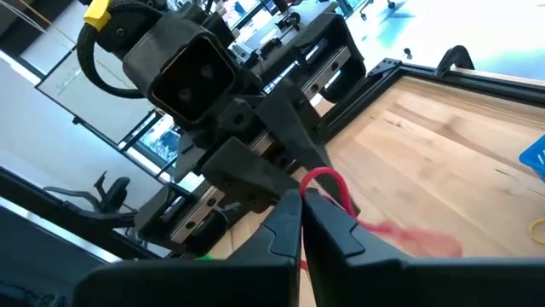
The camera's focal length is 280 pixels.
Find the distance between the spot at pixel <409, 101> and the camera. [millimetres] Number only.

548

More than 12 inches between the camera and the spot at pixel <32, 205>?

Yes

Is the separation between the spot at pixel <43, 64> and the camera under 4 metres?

Yes

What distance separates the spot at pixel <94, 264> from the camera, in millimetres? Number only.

2076

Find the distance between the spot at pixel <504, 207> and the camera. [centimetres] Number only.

32

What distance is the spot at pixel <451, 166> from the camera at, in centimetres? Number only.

40

